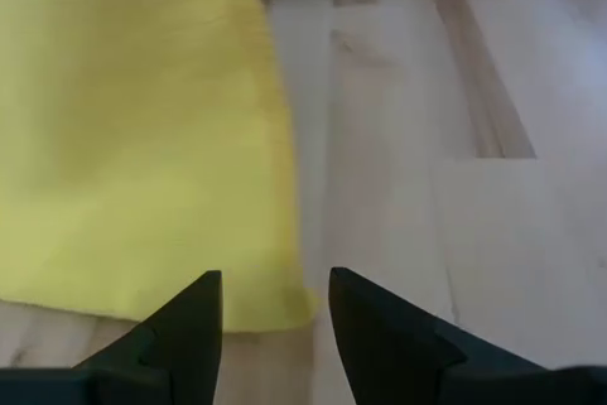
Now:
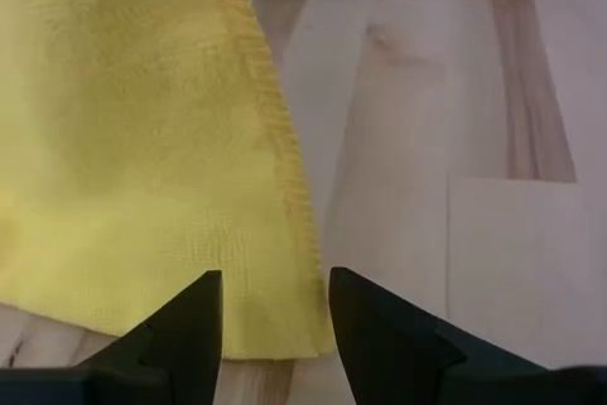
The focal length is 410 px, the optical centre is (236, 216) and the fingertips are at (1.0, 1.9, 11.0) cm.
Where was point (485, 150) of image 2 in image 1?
[454, 137]
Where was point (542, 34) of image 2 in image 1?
[484, 35]
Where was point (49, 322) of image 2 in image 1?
[33, 310]
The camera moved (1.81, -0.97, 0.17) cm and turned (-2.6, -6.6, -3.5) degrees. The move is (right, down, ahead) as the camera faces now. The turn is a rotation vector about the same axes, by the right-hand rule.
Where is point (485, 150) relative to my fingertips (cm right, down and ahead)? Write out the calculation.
Same point in image 1: (454, 137)
Lens distortion: small
Corrected for the turn = (454, 137) rotated by (2.6, 6.6, 3.5) degrees = (527, 127)
Parallax in x = 527 − 485 = 42 px
Pixels from centre = 527 − 236 = 291 px
Depth = (focal length × move right − pixels from centre × move ahead) / parallax = (410 × 1.81 − 291 × 0.17) / 42 = (742.1 − 49.47) / 42 = 692.63 / 42 = 16.5 cm
Right of the camera = (x − centre x) × depth / focal length = (485 − 236) × 16.5 / 410 = 10.0 cm
Down from the camera = (y − centre y) × depth / focal length = (150 − 216) × 16.5 / 410 = -2.7 cm
Offset = (right, down, depth) − fingertips = (10.0, -2.7, 16.5) − (1.0, 1.9, 11.0) = (9.0, -4.6, 5.5) cm
Between the fingers? no
